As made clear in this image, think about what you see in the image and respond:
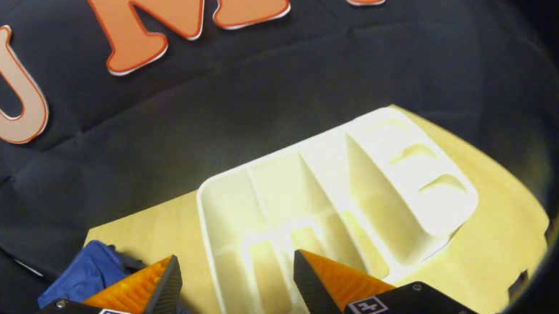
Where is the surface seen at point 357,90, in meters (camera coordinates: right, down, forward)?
(0.207, -0.188, 0.545)

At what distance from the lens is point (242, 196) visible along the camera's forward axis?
0.325 metres

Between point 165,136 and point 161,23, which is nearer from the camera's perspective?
point 161,23

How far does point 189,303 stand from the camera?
0.295 metres

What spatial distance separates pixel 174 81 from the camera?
36.2 centimetres

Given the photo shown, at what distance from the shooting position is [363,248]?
324mm

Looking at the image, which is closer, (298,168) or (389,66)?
(298,168)

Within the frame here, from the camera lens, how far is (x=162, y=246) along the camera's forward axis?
41.3 centimetres

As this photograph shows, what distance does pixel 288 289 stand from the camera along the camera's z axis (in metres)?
0.302

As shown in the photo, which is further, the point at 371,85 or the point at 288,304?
the point at 371,85

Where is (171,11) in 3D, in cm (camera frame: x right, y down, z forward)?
(-15.5, -27.4, 27.4)

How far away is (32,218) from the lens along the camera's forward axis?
315mm

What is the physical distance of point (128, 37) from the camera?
0.901 feet

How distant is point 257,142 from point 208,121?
0.131m

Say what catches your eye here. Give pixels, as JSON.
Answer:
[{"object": "bookshelf", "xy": [337, 204]}]

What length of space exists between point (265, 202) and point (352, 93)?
0.386 m

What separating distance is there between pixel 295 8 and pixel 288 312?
0.577 metres

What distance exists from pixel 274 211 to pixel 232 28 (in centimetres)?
36.2
